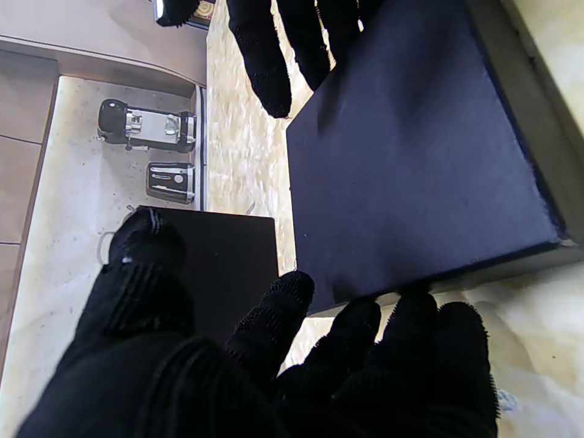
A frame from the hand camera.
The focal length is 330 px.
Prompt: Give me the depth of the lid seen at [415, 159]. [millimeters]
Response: approximately 140 mm

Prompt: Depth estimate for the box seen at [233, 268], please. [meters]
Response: approximately 0.335 m

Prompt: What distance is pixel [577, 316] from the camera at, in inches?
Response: approximately 5.0 in

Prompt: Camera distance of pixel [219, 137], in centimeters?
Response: approximately 67.7 cm

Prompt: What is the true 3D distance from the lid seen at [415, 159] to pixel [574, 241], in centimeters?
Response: approximately 5.9 cm

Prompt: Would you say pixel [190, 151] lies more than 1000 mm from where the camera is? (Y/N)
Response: N

